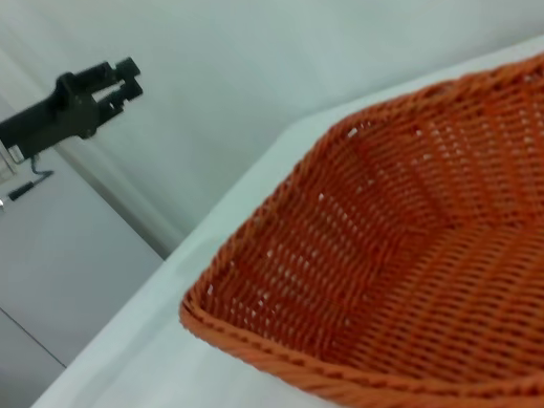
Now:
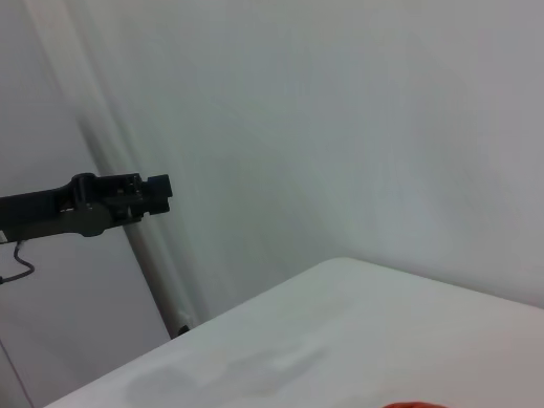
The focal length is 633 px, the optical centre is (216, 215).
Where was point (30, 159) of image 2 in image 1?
hidden
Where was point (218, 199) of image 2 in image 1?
[181, 132]
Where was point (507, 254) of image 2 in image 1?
[411, 42]
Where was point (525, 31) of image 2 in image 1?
out of view
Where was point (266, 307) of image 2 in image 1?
[249, 180]
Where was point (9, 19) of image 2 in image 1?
out of view
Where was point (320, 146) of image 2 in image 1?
[243, 33]
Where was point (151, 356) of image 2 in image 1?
[171, 252]
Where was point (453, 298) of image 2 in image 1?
[387, 100]
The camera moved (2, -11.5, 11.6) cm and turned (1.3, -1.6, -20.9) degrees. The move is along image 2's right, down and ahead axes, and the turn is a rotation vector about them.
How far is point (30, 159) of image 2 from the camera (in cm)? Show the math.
Match in image 1: hidden, so can't triangulate
Depth: about 156.5 cm
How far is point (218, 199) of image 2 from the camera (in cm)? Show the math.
Match in image 1: (181, 132)
Lens distortion: small
Corrected for the turn = (181, 132) rotated by (-1.3, 1.6, 20.9) degrees = (228, 142)
Disparity in y = 142 - 199 = -57 px
Pixels from centre = 142 - 215 = -73 px
Depth = (focal length * move down - pixels from centre * move ahead) / disparity = (633 * (-11.5) - (-73) * 11.6) / (-57) = (-7279.5 - (-846.8)) / (-57) = -6432.7 / (-57) = 112.9 cm
